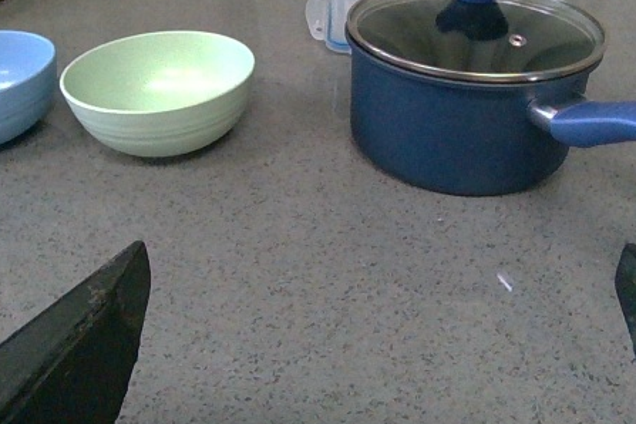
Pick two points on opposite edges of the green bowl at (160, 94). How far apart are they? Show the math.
Real span ≈ 12.2 cm
Opposite edges: (63, 93), (248, 93)
Span in pixels = 248 - 63 = 185 px
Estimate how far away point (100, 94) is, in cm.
41.6
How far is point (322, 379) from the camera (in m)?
0.248
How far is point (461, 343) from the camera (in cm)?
26.4
